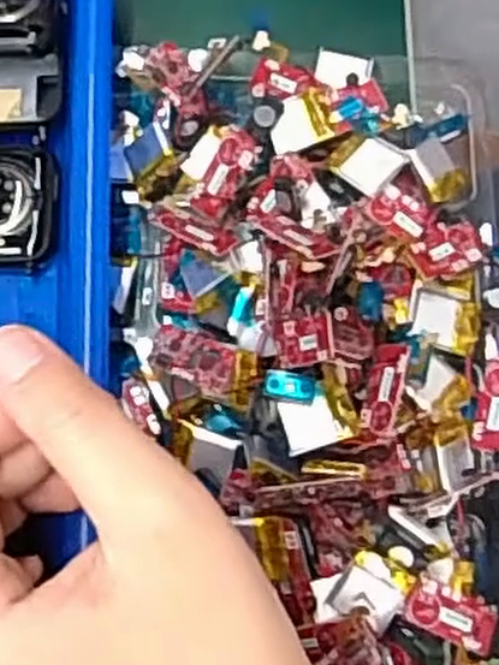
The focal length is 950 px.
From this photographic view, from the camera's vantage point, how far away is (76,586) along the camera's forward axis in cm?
20.0

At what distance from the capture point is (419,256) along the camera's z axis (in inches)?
12.11

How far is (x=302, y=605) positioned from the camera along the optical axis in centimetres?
27.6

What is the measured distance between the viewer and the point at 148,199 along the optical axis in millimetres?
321

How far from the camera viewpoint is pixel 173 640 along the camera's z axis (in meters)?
0.199

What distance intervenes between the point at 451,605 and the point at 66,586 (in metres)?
0.131

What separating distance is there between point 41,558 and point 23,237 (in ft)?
0.346

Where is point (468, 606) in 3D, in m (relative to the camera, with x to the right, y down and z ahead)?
(0.064, 0.080, 0.284)

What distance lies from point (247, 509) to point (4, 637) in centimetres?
10.1

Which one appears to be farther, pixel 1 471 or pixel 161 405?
pixel 161 405

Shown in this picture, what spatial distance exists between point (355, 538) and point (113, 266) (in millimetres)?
116

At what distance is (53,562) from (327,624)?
3.20 inches

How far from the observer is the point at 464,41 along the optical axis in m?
0.867

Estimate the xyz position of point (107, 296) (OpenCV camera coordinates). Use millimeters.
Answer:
(-47, -12, 311)

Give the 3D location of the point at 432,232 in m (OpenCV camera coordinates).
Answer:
(0.060, -0.033, 0.316)

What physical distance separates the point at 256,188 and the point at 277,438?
0.086 metres

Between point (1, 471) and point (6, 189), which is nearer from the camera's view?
point (1, 471)

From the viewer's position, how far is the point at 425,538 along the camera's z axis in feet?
0.902

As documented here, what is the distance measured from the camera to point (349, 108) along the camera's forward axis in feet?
1.043

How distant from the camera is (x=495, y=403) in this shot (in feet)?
0.984
